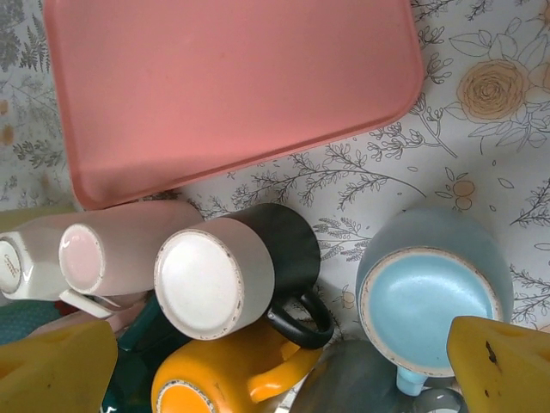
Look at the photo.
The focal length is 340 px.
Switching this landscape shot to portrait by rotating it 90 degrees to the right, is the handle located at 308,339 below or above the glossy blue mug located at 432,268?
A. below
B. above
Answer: B
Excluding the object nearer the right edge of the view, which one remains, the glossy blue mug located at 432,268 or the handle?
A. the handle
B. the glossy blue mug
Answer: A
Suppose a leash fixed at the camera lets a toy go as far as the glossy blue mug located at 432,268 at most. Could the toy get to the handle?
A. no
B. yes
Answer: A
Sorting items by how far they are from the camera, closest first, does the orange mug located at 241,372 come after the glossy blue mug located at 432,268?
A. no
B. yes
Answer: B
